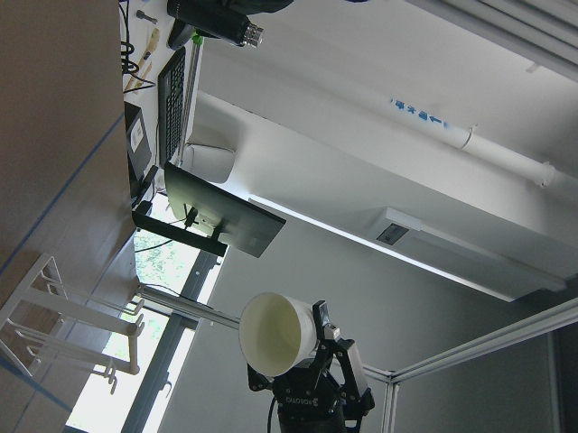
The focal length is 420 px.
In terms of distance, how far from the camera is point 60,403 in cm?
101.6

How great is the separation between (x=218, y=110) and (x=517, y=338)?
194.3 cm

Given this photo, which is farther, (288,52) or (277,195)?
(277,195)

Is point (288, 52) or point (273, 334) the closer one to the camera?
point (273, 334)

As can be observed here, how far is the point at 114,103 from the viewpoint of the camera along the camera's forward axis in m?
0.660

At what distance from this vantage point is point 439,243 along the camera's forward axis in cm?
276.0

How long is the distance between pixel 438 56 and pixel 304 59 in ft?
2.638

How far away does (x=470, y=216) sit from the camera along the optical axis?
2535 millimetres

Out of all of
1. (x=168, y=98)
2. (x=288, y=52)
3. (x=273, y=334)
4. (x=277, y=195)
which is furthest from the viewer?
(x=277, y=195)

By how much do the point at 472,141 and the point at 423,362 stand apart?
1.680m

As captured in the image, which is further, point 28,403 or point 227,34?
point 227,34

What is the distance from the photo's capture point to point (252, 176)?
279.5 cm

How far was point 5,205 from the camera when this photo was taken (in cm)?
48.5

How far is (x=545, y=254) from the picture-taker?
2631mm

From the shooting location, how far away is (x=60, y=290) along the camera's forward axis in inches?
28.17

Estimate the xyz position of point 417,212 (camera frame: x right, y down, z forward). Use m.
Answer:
(0.805, -0.041, 2.640)

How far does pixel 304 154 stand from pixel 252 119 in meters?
0.369

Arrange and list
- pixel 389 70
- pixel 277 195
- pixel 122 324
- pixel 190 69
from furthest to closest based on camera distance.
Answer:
pixel 277 195 → pixel 389 70 → pixel 190 69 → pixel 122 324

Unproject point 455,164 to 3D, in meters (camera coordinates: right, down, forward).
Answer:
(1.006, -0.330, 2.545)

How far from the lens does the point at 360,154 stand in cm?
240.5

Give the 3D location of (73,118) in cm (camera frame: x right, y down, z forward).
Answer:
(-28.7, -13.4, 55.8)

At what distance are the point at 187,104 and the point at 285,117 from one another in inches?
38.50

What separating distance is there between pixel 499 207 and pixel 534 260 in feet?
1.712
